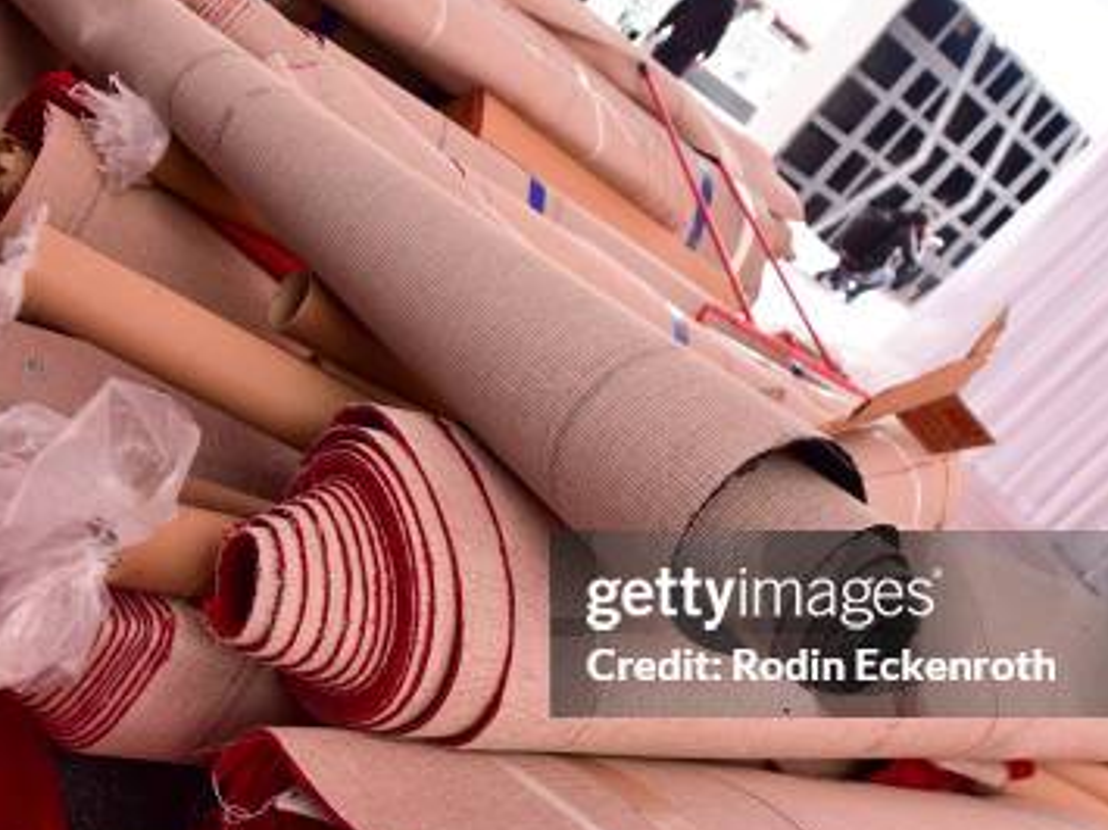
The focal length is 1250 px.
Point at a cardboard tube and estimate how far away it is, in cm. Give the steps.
Position in the image: (179, 341)
Endpoints: (29, 266), (335, 416)
Span in the image = √((335 - 29)² + (416 - 266)²) = 341 px
Physical span ≈ 58.2 cm
Distance = focal length × physical span / span in the image = 1250 × 58.2 / 341 = 213.3 cm
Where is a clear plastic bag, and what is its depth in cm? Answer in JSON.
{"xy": [54, 525], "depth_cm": 164.7}
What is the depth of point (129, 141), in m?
2.447
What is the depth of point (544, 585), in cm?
180.7
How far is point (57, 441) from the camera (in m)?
1.673
